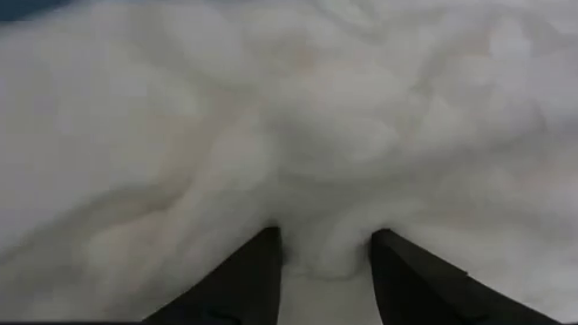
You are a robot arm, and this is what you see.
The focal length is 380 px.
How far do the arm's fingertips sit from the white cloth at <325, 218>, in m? 0.009 m.
